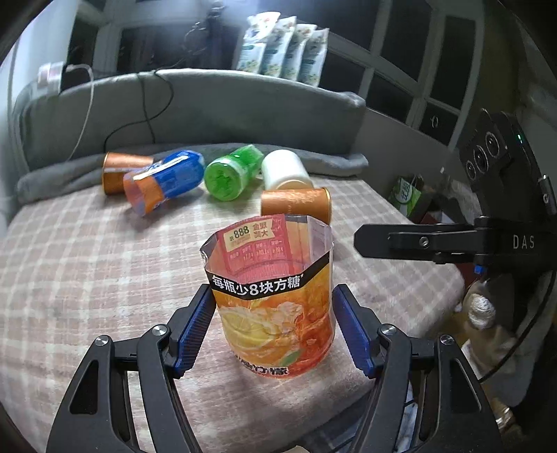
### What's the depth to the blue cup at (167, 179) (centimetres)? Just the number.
25.9

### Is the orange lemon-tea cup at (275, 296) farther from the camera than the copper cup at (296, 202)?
no

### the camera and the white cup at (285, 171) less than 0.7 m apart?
yes

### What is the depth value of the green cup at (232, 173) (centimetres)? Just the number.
29.0

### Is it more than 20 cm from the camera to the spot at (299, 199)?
yes

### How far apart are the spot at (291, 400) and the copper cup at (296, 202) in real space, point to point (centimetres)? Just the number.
20.9

